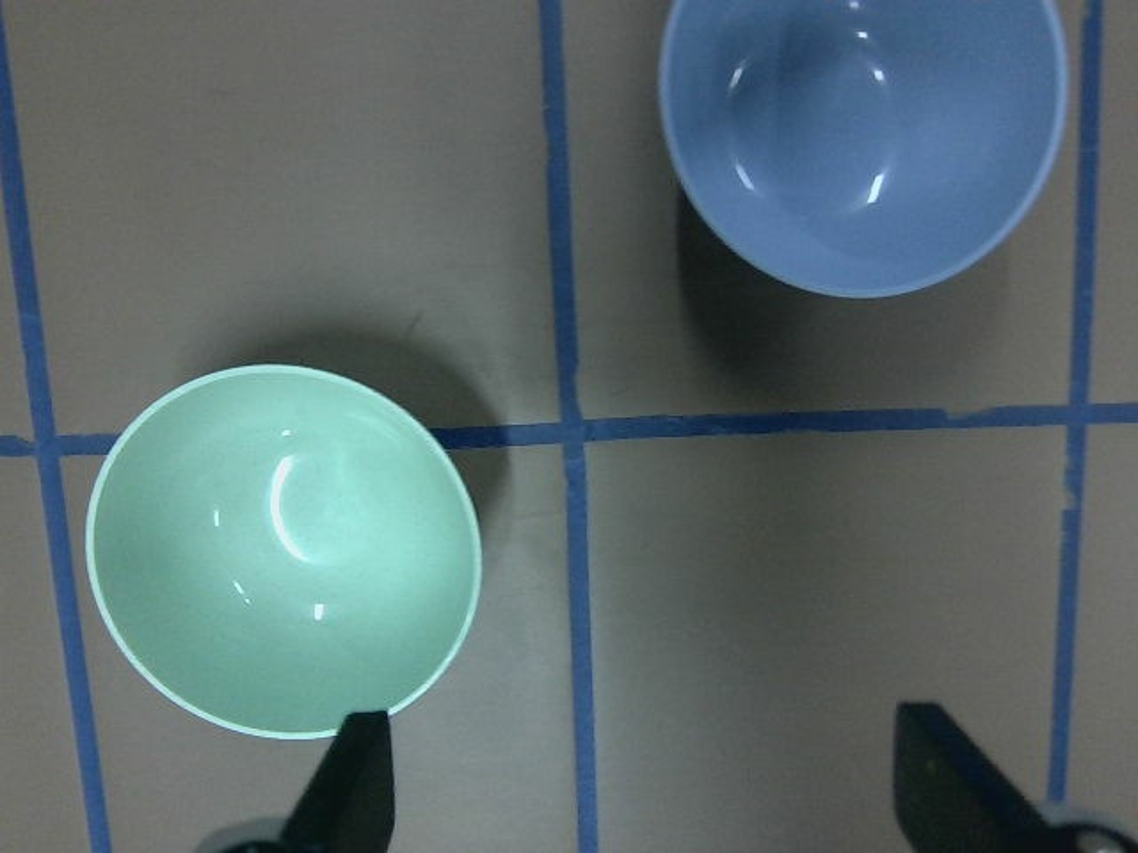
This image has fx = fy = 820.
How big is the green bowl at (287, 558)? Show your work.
Actual size ≈ 14.7 cm
Edges: (88, 552), (479, 552)
Size in pixels = 479 - 88 = 391 px
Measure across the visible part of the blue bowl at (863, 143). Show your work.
Actual size ≈ 14.5 cm
Edges: (669, 148), (1057, 148)
Size in pixels = 1057 - 669 = 388 px
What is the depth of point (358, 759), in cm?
12.7
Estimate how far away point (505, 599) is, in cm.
39.7
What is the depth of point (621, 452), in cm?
38.7
